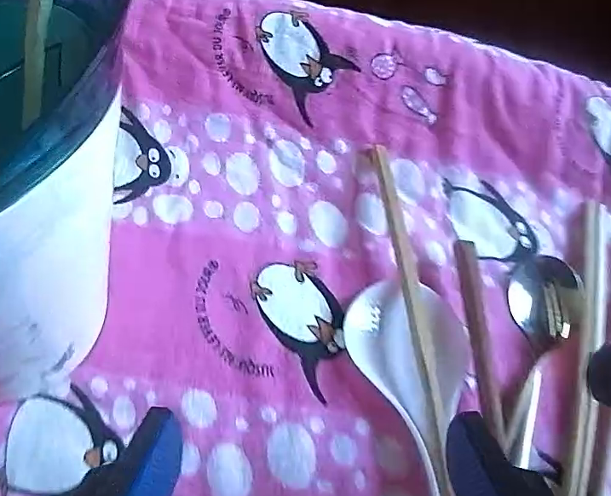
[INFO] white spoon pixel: (399, 336)
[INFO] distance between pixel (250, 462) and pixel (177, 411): 3 cm
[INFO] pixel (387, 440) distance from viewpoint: 19 cm
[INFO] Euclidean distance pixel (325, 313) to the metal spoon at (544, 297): 11 cm
